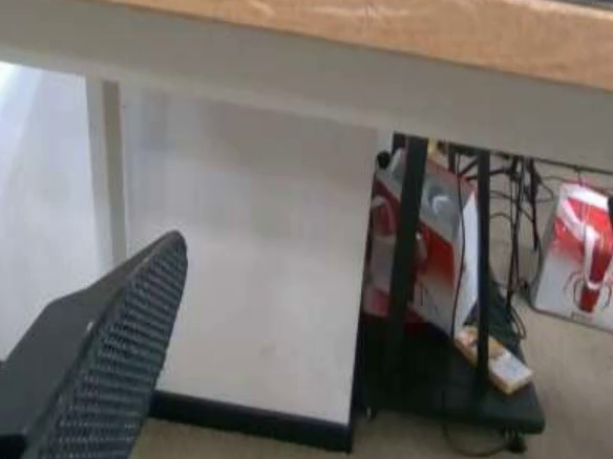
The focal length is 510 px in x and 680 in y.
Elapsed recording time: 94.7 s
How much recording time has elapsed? The elapsed recording time is 94.7 s.
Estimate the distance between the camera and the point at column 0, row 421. 7.6 cm
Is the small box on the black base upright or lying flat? lying flat
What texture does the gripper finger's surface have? a ridged, bumpy grid
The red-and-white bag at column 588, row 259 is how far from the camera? 141.7 cm
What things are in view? table edge, white panel, black wheeled stand, red-and-white packages, cables, small box
